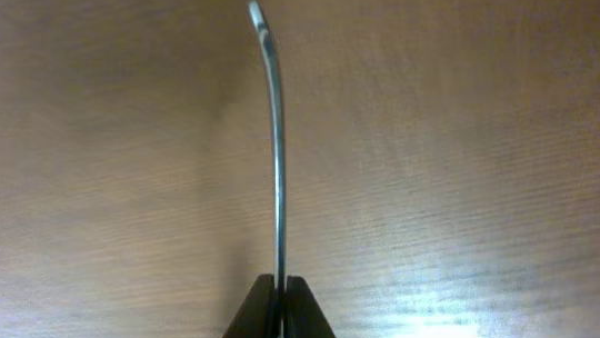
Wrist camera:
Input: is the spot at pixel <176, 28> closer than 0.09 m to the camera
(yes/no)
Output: no
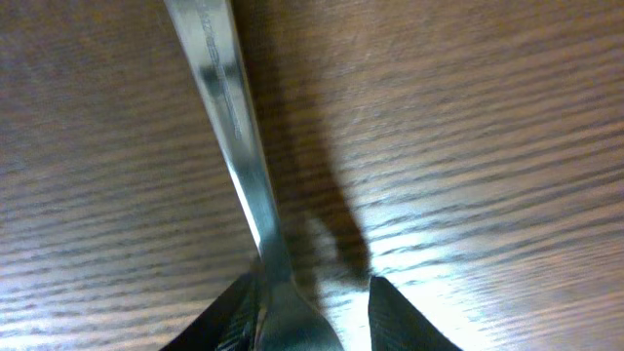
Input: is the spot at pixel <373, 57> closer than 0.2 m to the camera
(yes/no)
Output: yes
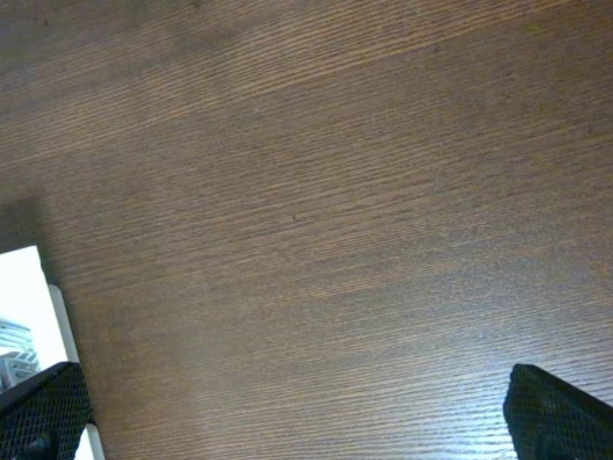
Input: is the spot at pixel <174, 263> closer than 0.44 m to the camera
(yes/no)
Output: yes
